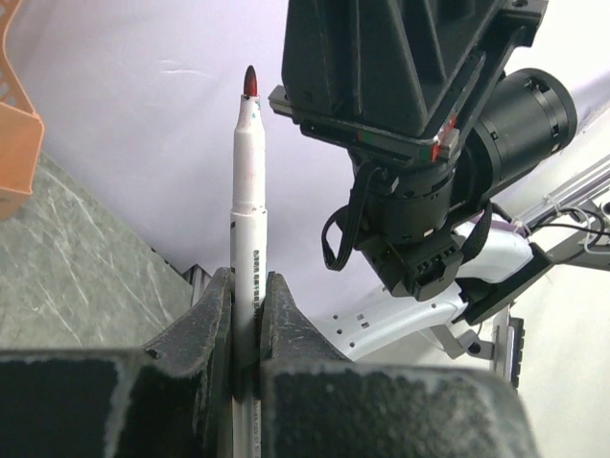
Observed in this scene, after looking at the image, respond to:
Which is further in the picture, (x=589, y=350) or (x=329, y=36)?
(x=589, y=350)

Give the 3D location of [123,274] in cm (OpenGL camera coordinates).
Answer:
(-23.0, -5.7, -50.6)

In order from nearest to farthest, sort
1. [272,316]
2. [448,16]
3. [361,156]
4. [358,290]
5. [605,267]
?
[272,316], [448,16], [361,156], [605,267], [358,290]

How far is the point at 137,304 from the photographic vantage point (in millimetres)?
492

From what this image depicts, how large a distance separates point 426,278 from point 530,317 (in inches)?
42.05

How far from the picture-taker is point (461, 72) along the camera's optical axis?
0.159 metres

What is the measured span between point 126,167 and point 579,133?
809mm

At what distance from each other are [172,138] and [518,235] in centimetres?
46.5

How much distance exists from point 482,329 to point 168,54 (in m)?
0.739

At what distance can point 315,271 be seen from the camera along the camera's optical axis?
744 millimetres

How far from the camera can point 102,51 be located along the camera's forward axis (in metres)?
0.533

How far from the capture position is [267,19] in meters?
0.554

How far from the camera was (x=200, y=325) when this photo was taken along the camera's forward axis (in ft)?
0.296

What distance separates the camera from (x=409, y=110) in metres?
0.137

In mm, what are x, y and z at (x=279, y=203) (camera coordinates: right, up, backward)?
(-43, 42, -673)

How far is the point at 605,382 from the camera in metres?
1.379

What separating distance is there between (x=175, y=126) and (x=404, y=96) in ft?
1.708

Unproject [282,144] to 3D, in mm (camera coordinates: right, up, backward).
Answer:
(-35, 128, -629)

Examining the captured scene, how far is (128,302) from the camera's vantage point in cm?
47.8

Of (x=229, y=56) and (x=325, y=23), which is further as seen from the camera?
(x=229, y=56)

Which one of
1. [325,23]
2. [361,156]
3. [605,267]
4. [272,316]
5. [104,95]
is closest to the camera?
[272,316]

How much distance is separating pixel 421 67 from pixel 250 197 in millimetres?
82

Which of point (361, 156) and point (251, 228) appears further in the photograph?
point (361, 156)
